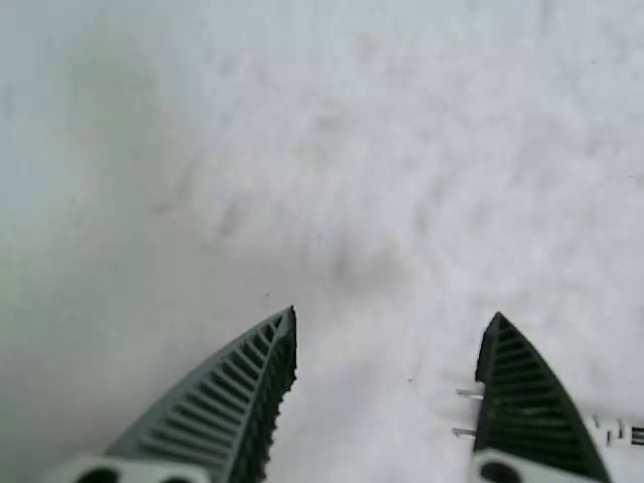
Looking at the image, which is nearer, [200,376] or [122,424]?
[200,376]

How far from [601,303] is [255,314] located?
4.20 inches

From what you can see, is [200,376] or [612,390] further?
[612,390]

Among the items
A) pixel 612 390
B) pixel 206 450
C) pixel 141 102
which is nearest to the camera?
pixel 206 450

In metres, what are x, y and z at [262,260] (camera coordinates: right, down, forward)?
(-0.017, 0.008, 0.149)

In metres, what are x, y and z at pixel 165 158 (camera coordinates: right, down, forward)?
(-0.050, -0.026, 0.155)

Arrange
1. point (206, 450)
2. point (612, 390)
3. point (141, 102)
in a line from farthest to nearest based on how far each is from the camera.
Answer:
point (141, 102) > point (612, 390) > point (206, 450)

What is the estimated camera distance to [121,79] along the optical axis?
159mm

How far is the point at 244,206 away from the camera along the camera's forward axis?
0.151 metres

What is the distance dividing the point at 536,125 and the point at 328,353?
97 millimetres

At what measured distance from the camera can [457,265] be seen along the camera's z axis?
0.471ft

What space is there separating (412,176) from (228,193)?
0.060 m

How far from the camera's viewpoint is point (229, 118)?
0.506 ft

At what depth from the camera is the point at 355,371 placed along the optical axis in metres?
0.144

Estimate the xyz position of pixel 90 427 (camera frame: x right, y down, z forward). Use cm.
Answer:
(-7.3, 6.2, 15.1)

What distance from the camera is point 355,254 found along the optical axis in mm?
147

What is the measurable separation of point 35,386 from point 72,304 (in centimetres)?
3.0

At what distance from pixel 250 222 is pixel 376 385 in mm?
66

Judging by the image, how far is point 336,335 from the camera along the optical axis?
0.145 meters

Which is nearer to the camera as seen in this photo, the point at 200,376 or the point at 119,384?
the point at 200,376

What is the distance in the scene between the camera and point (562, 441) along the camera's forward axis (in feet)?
0.282

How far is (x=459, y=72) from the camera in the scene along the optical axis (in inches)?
5.83
